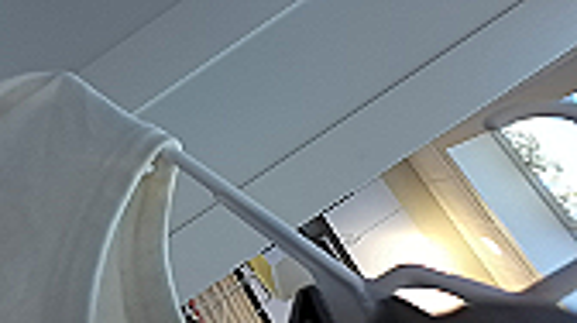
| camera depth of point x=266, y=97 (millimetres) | 481 |
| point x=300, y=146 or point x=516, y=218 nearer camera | point x=300, y=146 |
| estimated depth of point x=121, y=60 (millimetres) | 462 |
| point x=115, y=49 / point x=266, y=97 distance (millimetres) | 237 |
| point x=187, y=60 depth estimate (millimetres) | 464 |
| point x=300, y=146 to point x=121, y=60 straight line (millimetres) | 301 |
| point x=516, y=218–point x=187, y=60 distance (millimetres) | 3620 |
